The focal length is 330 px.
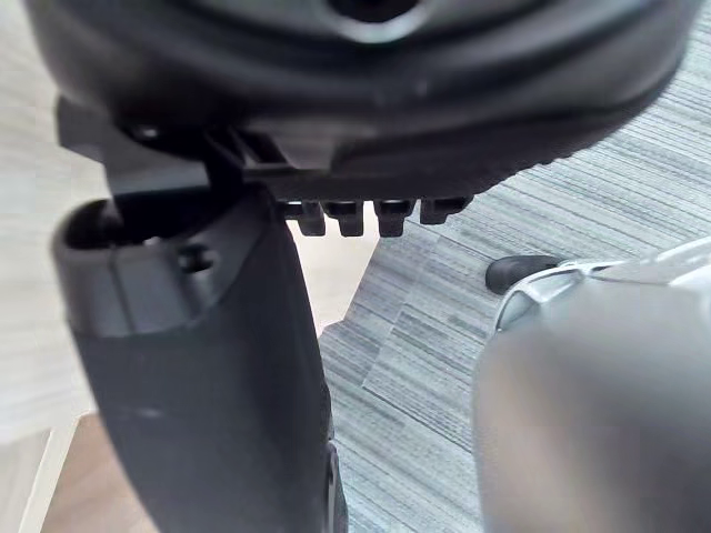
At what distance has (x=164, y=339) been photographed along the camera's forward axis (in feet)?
0.178

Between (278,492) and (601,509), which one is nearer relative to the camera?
(278,492)

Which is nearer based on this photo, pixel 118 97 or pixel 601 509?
pixel 118 97

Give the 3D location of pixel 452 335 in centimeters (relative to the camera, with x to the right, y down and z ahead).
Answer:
(16.0, 11.4, 58.0)

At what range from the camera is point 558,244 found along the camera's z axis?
534 millimetres

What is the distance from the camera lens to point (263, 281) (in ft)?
0.206

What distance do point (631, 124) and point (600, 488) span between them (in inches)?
22.86

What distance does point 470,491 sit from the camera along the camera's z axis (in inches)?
22.71

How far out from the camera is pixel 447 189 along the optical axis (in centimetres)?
9.0

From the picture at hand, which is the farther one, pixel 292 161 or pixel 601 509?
pixel 601 509

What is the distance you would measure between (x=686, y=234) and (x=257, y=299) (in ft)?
2.177

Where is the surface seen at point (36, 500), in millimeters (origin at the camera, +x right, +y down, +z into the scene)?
(-224, 159, 220)

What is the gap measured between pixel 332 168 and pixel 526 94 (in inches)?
1.54

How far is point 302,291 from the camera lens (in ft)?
0.262

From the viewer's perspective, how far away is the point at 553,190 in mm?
534

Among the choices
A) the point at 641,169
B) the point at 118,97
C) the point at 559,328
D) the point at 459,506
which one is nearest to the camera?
the point at 118,97

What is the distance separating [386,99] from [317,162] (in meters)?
0.019

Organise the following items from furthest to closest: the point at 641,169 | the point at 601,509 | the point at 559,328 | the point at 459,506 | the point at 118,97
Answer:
1. the point at 459,506
2. the point at 641,169
3. the point at 559,328
4. the point at 601,509
5. the point at 118,97

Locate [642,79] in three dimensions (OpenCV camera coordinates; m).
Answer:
(0.054, -0.037, 0.062)

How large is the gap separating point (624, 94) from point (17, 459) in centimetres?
35.2

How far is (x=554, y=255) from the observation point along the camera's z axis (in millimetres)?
536

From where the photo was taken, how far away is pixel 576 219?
526 millimetres

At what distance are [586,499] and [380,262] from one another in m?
0.490
